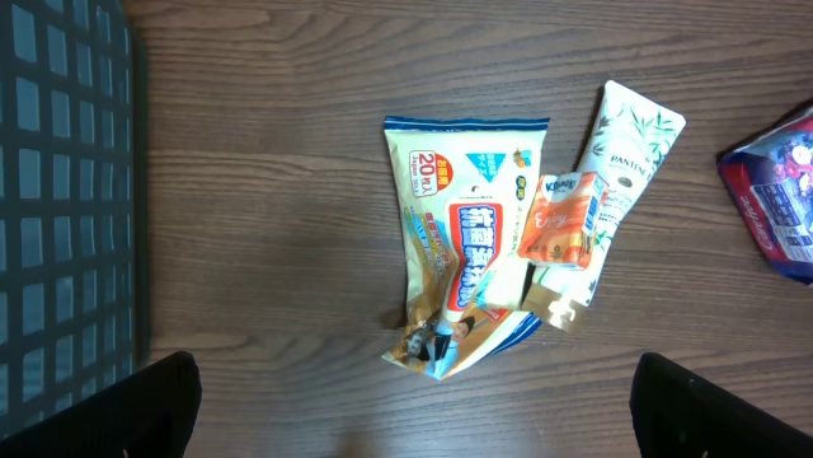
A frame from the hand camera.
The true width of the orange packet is 2.0 inches.
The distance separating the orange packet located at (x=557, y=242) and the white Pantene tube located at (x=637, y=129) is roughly 4.7 inches.
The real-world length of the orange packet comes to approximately 3.2 inches.
